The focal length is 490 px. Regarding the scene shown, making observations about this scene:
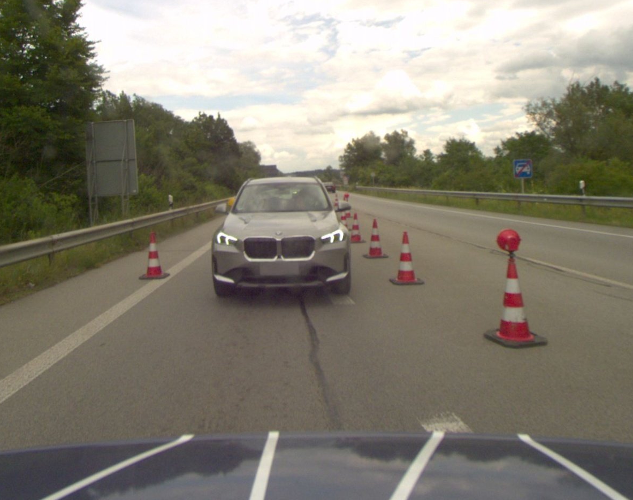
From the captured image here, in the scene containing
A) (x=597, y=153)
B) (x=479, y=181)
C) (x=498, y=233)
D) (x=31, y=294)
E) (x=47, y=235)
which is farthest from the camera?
(x=597, y=153)

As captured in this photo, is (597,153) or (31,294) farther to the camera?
(597,153)

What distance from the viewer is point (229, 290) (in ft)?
19.7

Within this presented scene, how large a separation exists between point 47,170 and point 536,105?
46.0 meters

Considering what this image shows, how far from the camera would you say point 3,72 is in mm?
13222

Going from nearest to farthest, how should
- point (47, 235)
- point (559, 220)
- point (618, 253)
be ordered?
point (618, 253), point (47, 235), point (559, 220)

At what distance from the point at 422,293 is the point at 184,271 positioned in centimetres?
460

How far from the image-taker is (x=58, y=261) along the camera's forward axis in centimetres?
914

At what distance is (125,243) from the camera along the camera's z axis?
39.1 feet

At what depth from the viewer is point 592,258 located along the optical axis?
996 centimetres

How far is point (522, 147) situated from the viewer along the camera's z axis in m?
47.4

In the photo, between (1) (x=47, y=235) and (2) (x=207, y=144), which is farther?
(2) (x=207, y=144)

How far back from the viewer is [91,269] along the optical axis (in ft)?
29.6

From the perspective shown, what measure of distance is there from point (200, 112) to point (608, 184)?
3768cm

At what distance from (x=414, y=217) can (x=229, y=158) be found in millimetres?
32343

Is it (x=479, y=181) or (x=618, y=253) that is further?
(x=479, y=181)

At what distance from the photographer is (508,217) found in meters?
19.0

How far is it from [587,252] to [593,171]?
1415 cm

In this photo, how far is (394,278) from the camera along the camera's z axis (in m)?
8.34

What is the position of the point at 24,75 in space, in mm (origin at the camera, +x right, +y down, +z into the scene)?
(-9149, -5399, 13860)

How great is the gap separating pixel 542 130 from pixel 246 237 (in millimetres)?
49112

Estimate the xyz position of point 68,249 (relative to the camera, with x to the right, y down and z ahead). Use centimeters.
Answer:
(-465, -2, 873)

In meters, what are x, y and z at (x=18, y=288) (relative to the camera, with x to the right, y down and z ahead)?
(-4.69, 0.60, 7.36)
